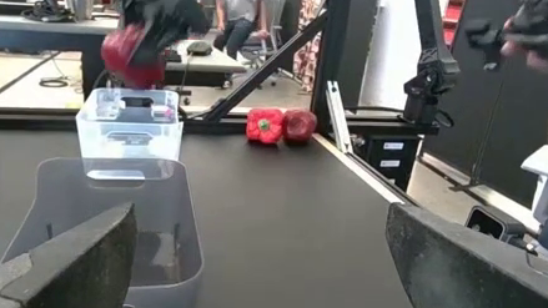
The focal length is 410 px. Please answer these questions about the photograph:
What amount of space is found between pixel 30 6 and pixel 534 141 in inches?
105.18

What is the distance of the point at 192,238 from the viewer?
0.309 m

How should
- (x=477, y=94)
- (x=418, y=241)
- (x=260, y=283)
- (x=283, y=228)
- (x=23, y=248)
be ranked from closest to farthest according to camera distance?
(x=418, y=241)
(x=23, y=248)
(x=260, y=283)
(x=283, y=228)
(x=477, y=94)

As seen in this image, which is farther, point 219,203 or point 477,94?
point 477,94

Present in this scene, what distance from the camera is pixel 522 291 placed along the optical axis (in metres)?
0.069

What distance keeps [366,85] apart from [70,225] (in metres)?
3.693

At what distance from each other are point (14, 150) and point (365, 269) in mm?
523

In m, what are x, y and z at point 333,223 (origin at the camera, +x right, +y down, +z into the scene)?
(0.070, 0.084, 0.501)

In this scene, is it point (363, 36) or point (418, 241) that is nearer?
point (418, 241)

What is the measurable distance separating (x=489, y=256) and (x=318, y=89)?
2.440 ft

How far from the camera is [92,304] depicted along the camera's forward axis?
76 millimetres

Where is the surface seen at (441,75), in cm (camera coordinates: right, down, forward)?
(33.7, -16.1, 86.3)

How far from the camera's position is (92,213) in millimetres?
389

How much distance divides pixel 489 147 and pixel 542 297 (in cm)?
308.4

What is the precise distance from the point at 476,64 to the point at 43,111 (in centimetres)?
285.4

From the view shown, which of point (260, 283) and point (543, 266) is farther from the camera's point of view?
point (260, 283)

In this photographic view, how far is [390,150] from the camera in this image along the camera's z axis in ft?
2.956

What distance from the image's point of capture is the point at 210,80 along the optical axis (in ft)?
3.734

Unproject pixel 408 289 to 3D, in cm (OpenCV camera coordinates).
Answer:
(3.2, 3.2, 10.1)

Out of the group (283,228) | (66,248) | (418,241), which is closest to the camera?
(66,248)

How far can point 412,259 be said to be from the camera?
9.9 centimetres

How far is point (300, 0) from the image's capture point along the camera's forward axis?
4.657 m

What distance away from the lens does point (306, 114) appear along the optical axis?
75.9 centimetres
